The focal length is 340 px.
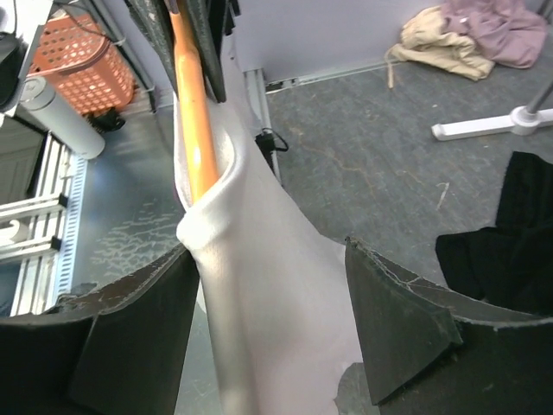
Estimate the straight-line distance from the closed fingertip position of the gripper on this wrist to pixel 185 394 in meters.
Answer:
0.543

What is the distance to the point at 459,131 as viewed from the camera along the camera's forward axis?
27.73 inches

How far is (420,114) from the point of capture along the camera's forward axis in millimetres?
759

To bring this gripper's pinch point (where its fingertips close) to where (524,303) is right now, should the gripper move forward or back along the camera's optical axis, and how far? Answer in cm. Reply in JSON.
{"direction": "forward", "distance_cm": 34.5}

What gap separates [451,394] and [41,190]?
0.967 metres

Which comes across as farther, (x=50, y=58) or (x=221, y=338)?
(x=50, y=58)

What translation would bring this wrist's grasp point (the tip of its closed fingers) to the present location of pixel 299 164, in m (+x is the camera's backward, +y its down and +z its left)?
(-0.596, -0.113, -0.053)

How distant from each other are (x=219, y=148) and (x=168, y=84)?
84.5cm

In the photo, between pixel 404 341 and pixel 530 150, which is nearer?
pixel 404 341

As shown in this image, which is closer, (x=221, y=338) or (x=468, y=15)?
(x=221, y=338)

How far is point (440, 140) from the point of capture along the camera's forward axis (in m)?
0.723

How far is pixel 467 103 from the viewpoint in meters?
0.755

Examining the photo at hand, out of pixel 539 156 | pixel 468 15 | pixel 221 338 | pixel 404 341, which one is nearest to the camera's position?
pixel 404 341

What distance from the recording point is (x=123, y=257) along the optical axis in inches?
27.66

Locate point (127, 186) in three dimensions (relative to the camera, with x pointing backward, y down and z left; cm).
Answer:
(-78.3, -5.2, 34.7)

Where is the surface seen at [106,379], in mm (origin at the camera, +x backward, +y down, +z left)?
(-67, 34, 34)

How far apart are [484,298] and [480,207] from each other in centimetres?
18.1

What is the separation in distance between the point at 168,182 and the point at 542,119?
80.3cm

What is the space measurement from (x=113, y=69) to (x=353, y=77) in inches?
23.09

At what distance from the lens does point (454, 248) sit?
60.9 cm

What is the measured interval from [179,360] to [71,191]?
82.7 cm

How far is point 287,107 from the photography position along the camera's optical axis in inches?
32.41

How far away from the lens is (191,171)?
129 millimetres

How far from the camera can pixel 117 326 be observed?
2.74 inches

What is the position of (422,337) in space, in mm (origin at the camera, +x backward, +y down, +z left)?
(-72, 28, -31)

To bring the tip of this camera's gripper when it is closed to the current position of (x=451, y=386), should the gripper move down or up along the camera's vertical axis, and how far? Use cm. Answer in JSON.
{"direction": "down", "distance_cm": 1.8}

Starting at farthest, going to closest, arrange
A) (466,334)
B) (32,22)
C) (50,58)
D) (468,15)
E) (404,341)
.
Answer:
(50,58) > (468,15) > (32,22) > (404,341) > (466,334)
